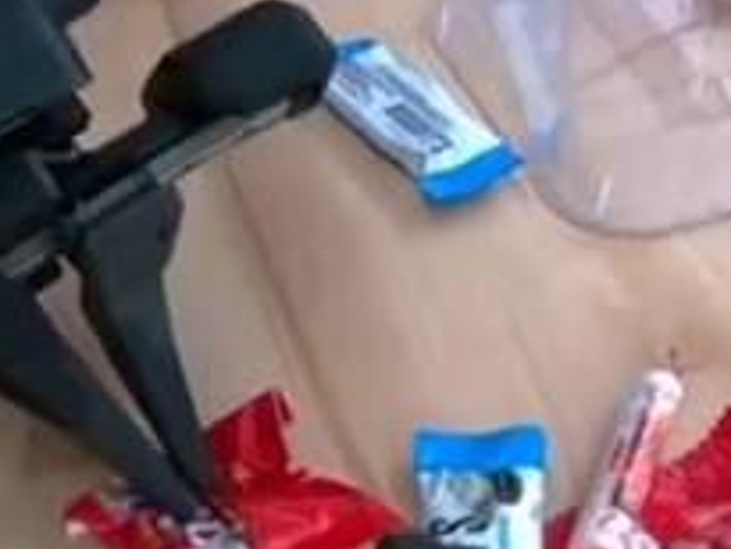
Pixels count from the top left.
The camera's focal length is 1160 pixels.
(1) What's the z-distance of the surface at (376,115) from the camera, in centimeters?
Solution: It's 41.0 cm away.
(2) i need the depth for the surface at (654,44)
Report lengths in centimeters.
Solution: Approximately 40.8 cm.
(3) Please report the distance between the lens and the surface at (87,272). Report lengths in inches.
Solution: I'd estimate 11.1 in.
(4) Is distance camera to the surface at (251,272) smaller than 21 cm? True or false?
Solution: false
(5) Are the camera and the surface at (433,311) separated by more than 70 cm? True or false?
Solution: false
